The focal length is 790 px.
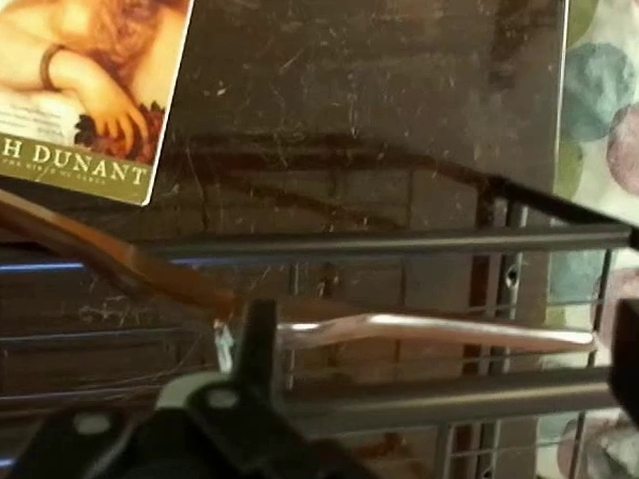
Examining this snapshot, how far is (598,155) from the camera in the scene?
3.930 ft

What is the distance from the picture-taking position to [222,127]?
51.9 centimetres

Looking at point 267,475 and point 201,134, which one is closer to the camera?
point 267,475

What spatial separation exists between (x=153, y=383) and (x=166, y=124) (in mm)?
183

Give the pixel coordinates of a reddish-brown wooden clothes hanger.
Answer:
(153, 274)

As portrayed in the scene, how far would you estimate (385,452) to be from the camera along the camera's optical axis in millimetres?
616

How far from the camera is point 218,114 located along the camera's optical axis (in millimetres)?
516

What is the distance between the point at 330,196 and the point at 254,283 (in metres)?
0.08

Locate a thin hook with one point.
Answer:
[225, 349]

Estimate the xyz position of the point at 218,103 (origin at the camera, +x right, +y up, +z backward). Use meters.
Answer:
(-0.066, 0.090, -0.514)

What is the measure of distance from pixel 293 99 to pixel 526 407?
33.2 cm

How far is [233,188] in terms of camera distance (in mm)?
533

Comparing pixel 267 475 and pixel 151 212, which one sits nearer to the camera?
pixel 267 475

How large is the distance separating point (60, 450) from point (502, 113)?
1.710ft

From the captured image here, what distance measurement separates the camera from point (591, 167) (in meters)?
1.21

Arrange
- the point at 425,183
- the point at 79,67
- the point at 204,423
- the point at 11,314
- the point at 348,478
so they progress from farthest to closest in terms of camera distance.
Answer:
the point at 425,183
the point at 11,314
the point at 79,67
the point at 204,423
the point at 348,478

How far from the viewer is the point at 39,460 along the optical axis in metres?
0.10

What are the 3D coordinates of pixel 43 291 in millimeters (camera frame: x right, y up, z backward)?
(-181, -34, -511)

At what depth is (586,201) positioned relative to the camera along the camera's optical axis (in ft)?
4.04
